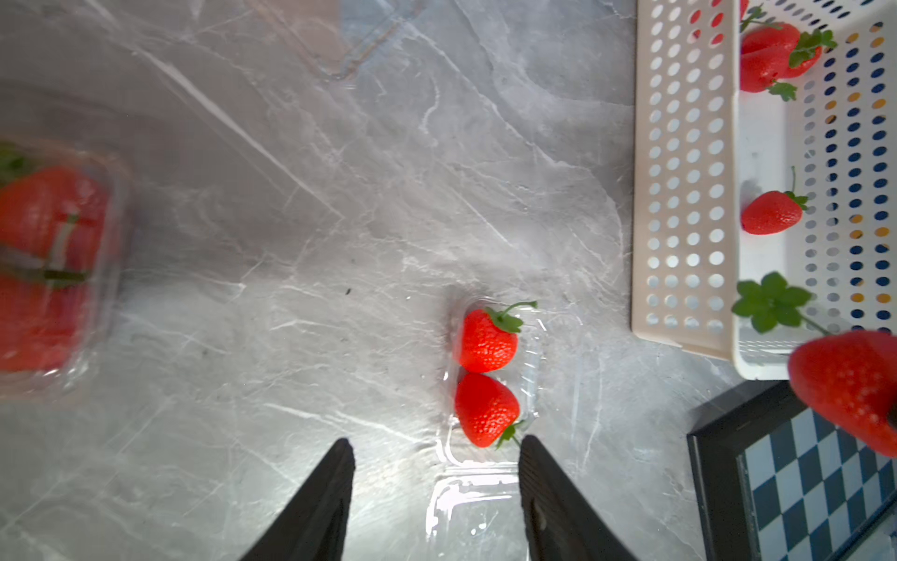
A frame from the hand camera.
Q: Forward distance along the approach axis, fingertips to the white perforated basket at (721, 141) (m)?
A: 0.175 metres
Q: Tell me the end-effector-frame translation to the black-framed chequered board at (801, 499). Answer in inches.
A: 13.4 inches right, 8.7 inches down, 4.4 inches forward
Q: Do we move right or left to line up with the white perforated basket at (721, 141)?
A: Right
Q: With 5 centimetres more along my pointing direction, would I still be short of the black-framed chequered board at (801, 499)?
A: Yes
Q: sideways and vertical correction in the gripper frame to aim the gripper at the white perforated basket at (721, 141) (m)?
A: 0.198 metres right, 0.068 metres up
